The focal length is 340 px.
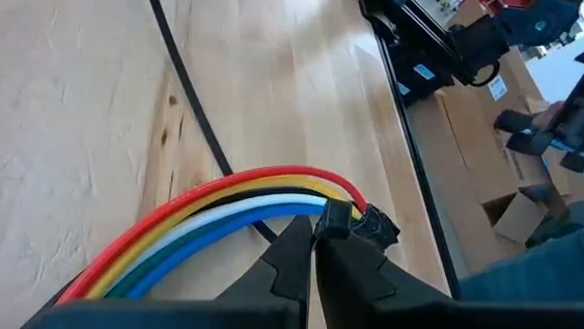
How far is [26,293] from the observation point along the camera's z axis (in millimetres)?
90

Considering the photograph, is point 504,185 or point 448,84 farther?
point 504,185

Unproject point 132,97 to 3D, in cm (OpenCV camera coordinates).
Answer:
(-6.8, -2.9, 14.1)

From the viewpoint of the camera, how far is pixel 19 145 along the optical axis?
4.10 inches

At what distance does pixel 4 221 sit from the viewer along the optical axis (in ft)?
0.31

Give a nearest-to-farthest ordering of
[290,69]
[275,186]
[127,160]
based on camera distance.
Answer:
[127,160]
[275,186]
[290,69]

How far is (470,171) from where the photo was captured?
2.47m

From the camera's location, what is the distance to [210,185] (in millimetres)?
131

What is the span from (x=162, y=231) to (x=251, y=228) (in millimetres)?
48

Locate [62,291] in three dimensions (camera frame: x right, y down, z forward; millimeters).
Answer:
(-69, 38, 96)

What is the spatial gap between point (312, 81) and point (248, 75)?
0.208ft

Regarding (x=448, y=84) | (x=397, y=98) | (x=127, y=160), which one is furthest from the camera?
(x=448, y=84)

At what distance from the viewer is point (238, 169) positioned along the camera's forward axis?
0.16m

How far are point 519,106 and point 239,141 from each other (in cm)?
284.9

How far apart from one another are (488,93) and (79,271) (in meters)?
2.98

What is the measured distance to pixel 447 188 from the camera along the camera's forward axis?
249.8cm

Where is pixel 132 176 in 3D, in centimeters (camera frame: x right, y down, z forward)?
(-6.1, 0.5, 12.6)

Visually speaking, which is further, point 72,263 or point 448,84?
point 448,84

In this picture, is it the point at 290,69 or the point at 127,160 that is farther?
the point at 290,69

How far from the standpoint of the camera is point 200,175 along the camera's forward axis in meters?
0.15

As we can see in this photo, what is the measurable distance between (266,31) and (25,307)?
204 millimetres

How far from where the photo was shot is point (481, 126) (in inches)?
99.67

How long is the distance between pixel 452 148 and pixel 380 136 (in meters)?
2.54
